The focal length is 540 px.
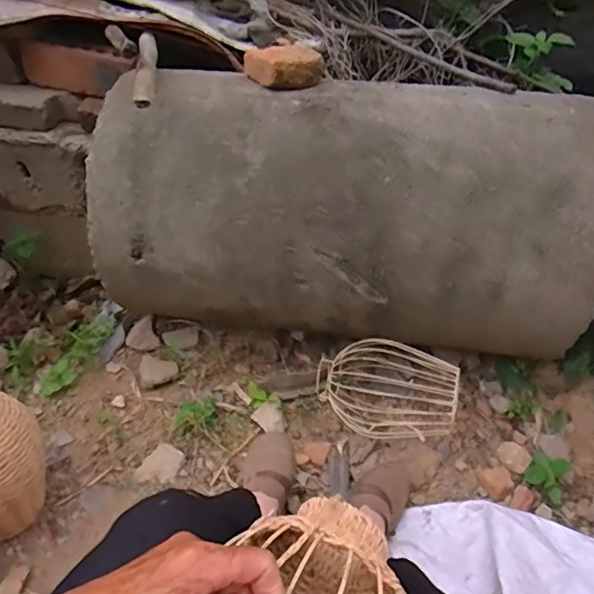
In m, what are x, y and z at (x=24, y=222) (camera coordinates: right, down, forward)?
(-0.652, -0.180, 1.294)

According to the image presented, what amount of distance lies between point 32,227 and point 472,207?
1.012m

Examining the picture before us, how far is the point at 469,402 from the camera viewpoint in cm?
110.1

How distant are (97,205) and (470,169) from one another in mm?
629

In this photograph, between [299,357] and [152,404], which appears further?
[299,357]

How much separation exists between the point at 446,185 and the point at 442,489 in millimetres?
528

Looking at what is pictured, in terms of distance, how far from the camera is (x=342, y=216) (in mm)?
880

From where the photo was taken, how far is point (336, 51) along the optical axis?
1.274 m

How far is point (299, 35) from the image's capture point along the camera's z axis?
4.214ft

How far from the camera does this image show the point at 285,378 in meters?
1.060

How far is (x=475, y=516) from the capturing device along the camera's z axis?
89.7cm

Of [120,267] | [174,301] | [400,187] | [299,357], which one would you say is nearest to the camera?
[400,187]

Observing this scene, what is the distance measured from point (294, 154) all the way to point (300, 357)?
1.628 ft

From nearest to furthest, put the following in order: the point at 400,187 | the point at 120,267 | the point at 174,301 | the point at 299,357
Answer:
the point at 400,187 → the point at 120,267 → the point at 174,301 → the point at 299,357

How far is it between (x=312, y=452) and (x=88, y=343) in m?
0.555

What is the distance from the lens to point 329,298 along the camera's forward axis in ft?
3.104

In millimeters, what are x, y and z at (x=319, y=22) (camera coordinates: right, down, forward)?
(54, -671, 1317)

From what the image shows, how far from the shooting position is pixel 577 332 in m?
0.917

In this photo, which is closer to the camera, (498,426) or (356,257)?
(356,257)

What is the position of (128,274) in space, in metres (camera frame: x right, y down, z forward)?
(-0.307, -0.041, 0.984)

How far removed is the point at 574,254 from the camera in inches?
33.12

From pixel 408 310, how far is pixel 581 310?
0.280 metres

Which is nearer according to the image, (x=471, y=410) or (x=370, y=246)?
(x=370, y=246)
